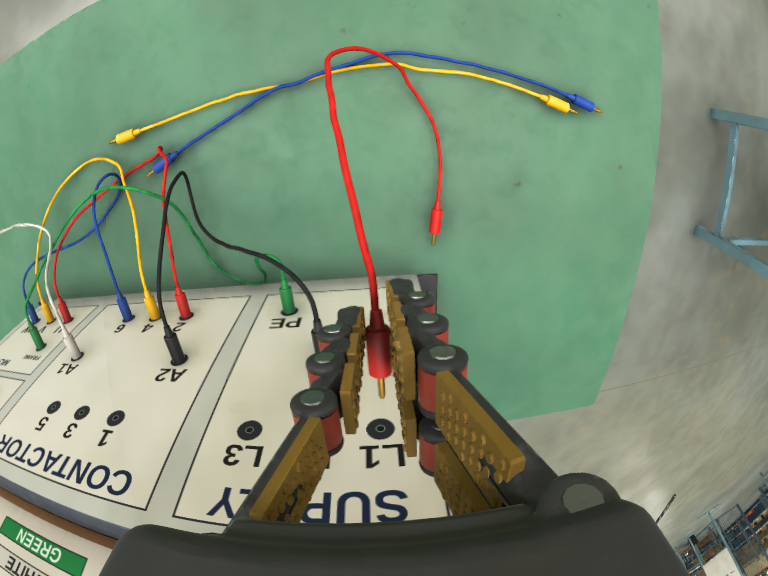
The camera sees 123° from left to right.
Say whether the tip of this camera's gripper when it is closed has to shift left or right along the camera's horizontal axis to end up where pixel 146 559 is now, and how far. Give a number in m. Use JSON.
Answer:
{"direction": "left", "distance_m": 0.032}

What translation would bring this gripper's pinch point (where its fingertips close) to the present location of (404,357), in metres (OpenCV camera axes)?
(0.009, -0.002, -0.062)

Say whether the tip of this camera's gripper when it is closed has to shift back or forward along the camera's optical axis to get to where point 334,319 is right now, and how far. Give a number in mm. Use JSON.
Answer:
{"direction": "forward", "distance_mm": 177}

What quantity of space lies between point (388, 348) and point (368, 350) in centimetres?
1.0

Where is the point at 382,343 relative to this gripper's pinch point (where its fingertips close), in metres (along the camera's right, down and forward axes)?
(0.002, 0.005, 0.013)

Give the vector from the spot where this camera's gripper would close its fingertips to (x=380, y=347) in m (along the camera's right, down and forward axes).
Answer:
(0.001, 0.007, 0.013)

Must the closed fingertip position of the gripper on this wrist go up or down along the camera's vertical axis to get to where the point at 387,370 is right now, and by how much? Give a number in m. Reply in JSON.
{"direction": "down", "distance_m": 0.021}

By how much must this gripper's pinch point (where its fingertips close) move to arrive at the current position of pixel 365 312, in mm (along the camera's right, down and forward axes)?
(-15, 1, 186)

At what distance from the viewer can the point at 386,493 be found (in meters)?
0.177

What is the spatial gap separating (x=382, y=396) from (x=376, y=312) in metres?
0.050

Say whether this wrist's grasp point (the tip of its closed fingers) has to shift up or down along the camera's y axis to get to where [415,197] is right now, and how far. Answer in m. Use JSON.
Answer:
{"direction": "up", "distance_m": 0.122}

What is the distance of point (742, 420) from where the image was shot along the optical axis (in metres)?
2.332

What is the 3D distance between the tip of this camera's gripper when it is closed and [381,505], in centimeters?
9.5

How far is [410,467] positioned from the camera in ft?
0.631

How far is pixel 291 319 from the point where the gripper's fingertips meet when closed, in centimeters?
20.1

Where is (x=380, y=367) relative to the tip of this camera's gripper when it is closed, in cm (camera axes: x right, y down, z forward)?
(0.1, 1.8, 1.6)

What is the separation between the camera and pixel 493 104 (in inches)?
13.24

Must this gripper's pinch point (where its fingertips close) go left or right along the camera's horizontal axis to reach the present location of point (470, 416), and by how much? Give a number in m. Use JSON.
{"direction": "right", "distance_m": 0.022}

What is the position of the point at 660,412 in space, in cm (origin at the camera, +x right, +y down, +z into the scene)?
(202.4, 91.1, 195.8)
